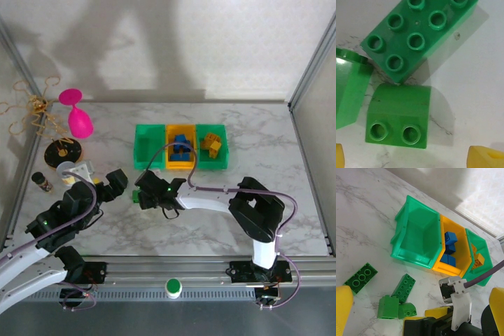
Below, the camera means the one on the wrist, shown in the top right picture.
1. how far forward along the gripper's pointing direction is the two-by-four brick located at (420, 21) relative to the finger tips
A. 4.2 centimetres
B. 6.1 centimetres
A
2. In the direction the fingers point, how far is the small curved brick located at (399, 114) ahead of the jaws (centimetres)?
1.4 centimetres
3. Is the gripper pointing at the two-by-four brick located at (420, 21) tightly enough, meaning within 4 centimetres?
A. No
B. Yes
A
